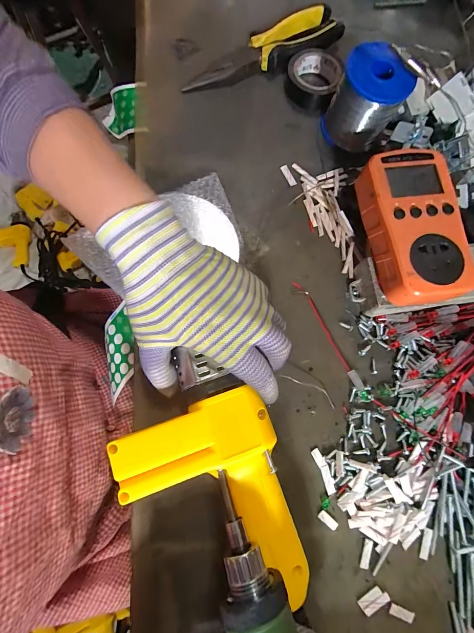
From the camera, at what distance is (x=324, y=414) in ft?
0.86

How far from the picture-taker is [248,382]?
8.22 inches

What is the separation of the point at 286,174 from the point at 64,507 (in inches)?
13.85

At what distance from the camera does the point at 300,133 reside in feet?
1.09

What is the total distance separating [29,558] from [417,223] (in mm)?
352

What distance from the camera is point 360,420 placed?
0.860ft

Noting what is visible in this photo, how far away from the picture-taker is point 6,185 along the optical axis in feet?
3.27

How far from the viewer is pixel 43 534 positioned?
181 millimetres

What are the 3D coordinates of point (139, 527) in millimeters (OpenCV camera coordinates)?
(-79, 174, 233)

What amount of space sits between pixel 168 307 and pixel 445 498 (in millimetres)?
288

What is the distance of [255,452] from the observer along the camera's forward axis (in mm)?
203

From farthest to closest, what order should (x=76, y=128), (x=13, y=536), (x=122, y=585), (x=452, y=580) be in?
(x=122, y=585) → (x=452, y=580) → (x=76, y=128) → (x=13, y=536)

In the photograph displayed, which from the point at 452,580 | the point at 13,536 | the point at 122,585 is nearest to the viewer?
the point at 13,536

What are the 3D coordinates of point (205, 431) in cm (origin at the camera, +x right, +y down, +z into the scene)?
(-2.3, 8.3, 20.6)

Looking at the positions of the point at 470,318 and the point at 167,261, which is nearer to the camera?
the point at 167,261

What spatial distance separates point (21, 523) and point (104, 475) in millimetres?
93

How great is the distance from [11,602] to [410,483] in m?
0.29

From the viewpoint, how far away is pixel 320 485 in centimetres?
25.0

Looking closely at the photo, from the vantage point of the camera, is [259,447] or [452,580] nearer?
[259,447]

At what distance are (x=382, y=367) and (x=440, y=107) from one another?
10.69 inches

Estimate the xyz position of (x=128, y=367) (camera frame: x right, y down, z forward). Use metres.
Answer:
(-0.101, 0.048, 0.267)

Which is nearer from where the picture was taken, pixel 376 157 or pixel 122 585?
pixel 376 157

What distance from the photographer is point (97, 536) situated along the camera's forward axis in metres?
0.29
